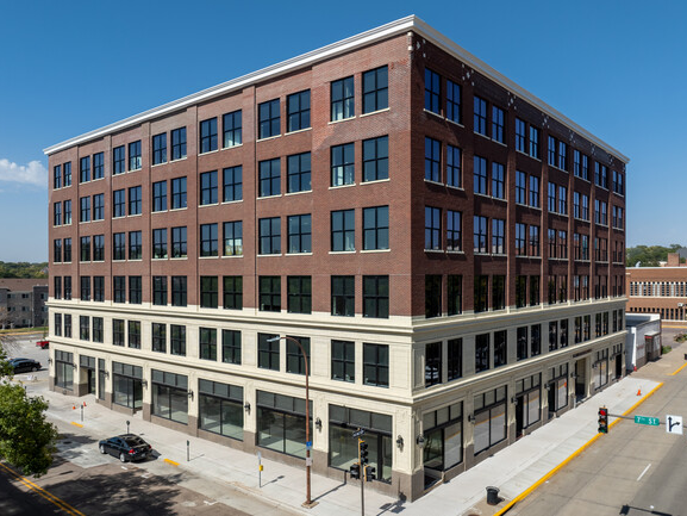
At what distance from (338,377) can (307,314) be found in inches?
169

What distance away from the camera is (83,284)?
48053mm

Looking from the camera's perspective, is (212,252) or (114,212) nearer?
(212,252)

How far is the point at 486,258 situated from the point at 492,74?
11.8 m

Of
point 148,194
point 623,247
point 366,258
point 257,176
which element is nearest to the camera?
point 366,258

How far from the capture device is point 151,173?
40.6m

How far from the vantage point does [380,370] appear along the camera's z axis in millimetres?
26722

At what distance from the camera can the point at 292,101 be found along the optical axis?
103 ft

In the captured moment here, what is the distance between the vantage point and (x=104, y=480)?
92.9ft

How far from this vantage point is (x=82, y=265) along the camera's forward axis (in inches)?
1878

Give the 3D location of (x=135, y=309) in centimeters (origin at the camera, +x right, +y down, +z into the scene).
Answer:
(-1726, 423, 4149)

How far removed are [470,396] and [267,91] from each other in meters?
22.8

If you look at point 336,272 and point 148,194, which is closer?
point 336,272

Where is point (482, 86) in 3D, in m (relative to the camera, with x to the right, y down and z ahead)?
(8.80, -10.85, 32.06)

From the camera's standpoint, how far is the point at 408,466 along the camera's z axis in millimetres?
25180

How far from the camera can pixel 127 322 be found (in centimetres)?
4250

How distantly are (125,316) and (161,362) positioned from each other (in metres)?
6.44

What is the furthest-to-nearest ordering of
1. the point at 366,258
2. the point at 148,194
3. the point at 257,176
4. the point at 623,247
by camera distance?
the point at 623,247, the point at 148,194, the point at 257,176, the point at 366,258

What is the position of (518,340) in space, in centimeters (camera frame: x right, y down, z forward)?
(1230, 578, 3570)

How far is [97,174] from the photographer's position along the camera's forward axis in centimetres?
4655

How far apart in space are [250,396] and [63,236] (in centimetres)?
3056

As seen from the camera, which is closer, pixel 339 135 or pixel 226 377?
pixel 339 135

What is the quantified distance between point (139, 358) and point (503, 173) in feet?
103
